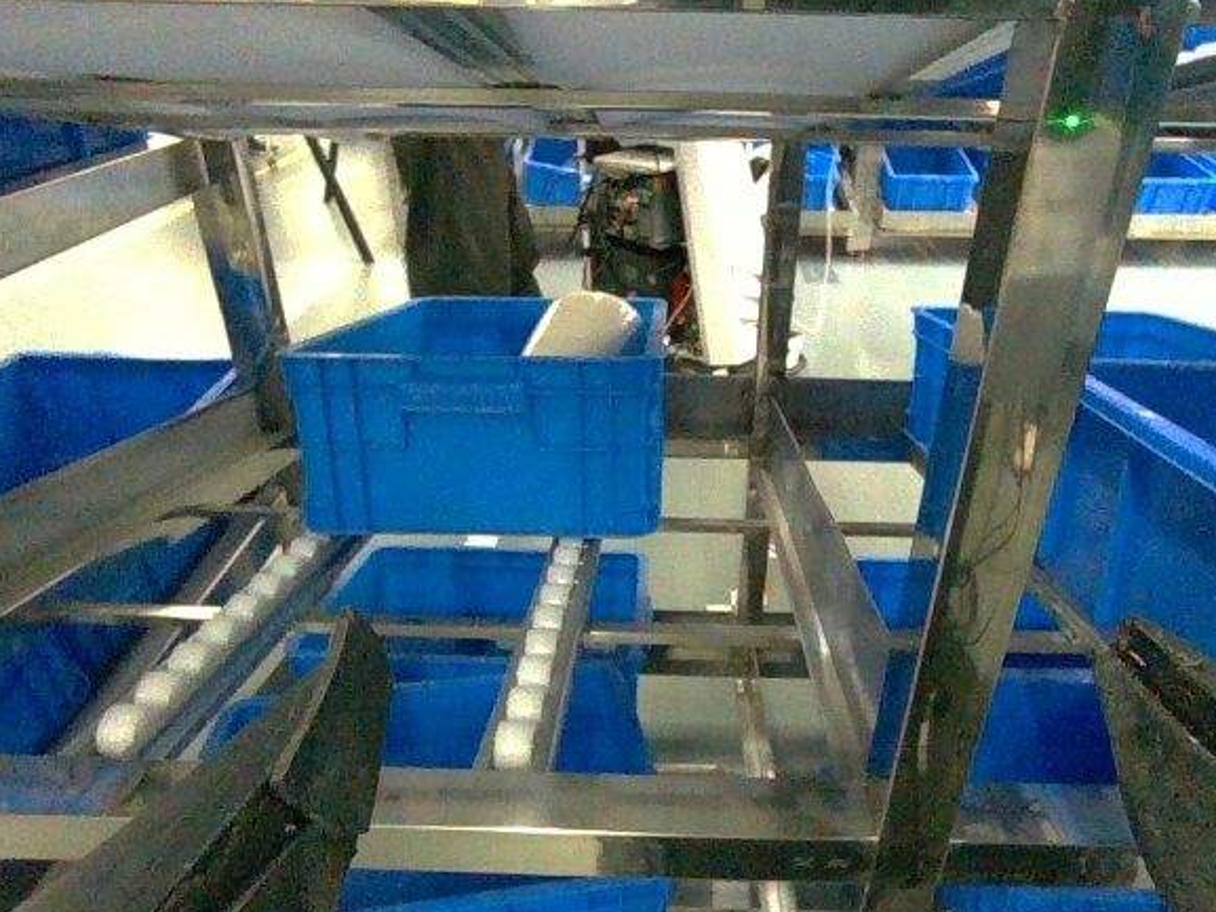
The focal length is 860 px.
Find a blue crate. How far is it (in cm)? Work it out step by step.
Position in the image: (433, 430)
Opposite edges: (297, 414), (662, 418)
Size in pixels = sqrt((662 - 297)**2 + (418 - 414)**2) = 365 px
Physical size ~ 30.6 cm
Depth = focal length * physical size / size in pixels = 860 * 30.6 / 365 = 72.1 cm
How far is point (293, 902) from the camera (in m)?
0.081
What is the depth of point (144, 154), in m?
0.858
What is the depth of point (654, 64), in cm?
41.0
